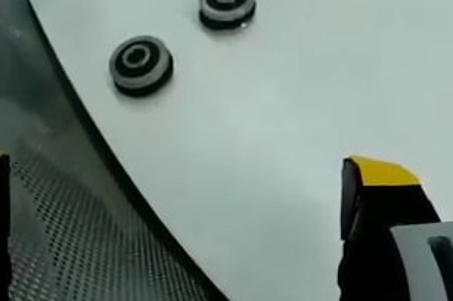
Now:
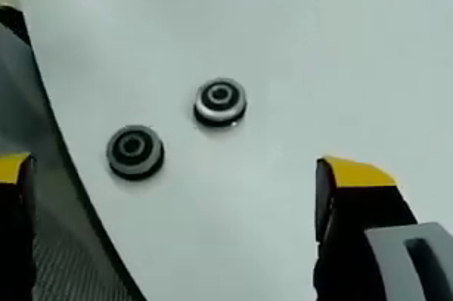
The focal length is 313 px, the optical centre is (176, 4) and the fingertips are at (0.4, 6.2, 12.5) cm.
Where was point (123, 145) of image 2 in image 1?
[126, 57]
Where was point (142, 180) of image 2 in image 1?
[149, 95]
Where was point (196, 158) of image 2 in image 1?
[206, 65]
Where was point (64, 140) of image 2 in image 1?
[64, 72]
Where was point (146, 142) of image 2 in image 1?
[152, 51]
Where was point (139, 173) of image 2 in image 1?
[146, 86]
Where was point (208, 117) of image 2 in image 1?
[215, 18]
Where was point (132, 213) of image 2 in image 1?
[141, 133]
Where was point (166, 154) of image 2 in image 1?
[174, 62]
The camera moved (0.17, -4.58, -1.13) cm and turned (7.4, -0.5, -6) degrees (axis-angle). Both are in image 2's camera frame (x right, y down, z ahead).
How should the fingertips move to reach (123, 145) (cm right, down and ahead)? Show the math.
Same point in image 1: (126, 57)
Lens distortion: too large to triangulate
Depth by eye ~ 21.3 cm
Right of the camera ~ -4.0 cm
Down from the camera ~ 10.4 cm
From the fingertips = (right, down, depth) - fingertips = (-4.0, 10.4, 21.3) - (0.4, 6.2, 12.5) = (-4.4, 4.2, 8.8) cm
Between the fingers? no
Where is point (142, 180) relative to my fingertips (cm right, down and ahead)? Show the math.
Same point in image 1: (149, 95)
Lens distortion: too large to triangulate
Depth by eye ~ 20.5 cm
Right of the camera ~ -2.5 cm
Down from the camera ~ 13.1 cm
From the fingertips = (right, down, depth) - fingertips = (-2.5, 13.1, 20.5) - (0.4, 6.2, 12.5) = (-2.9, 6.9, 8.0) cm
Between the fingers? no
